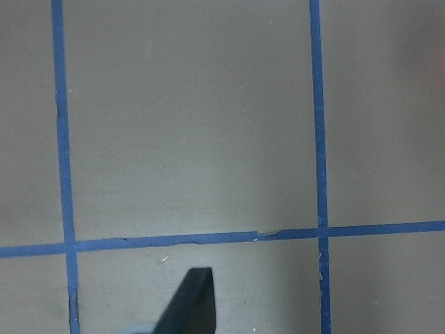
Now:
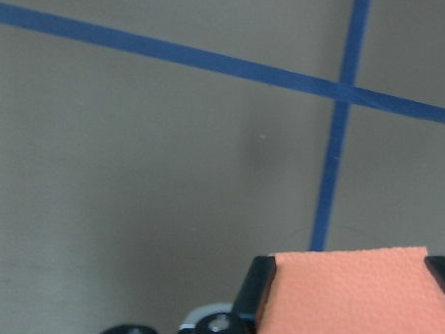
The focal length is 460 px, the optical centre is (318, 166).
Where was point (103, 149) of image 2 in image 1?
[238, 50]
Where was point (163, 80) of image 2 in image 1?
[256, 3]
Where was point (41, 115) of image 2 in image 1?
[204, 41]
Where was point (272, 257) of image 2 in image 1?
on the gripper
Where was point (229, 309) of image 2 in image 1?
on the gripper
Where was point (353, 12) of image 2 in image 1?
out of view
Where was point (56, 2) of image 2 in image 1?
out of view
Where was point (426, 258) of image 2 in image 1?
on the gripper
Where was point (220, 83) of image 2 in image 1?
out of view
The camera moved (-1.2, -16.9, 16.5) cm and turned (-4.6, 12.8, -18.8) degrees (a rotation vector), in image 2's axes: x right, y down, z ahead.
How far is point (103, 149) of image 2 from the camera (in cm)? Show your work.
In image 1: (238, 50)
Lens distortion: small
With the camera's turn undone = (238, 50) rotated by (4.6, -12.8, 18.8) degrees = (177, -37)
Shift in y = -37 - 149 = -186 px
Pixels from centre = -37 - 166 = -203 px
Depth = (focal length * move down - pixels from centre * move ahead) / shift = (460 * (-16.9) - (-203) * 16.5) / (-186) = (-7774 - (-3349.5)) / (-186) = -4424.5 / (-186) = 23.8 cm
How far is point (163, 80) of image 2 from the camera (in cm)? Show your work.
In image 1: (256, 3)
Lens distortion: small
With the camera's turn undone = (256, 3) rotated by (4.6, -12.8, 18.8) degrees = (213, -78)
Shift in y = -78 - 80 = -158 px
Pixels from centre = -78 - 166 = -244 px
Depth = (focal length * move down - pixels from centre * move ahead) / shift = (460 * (-16.9) - (-244) * 16.5) / (-158) = (-7774 - (-4026)) / (-158) = -3748 / (-158) = 23.7 cm
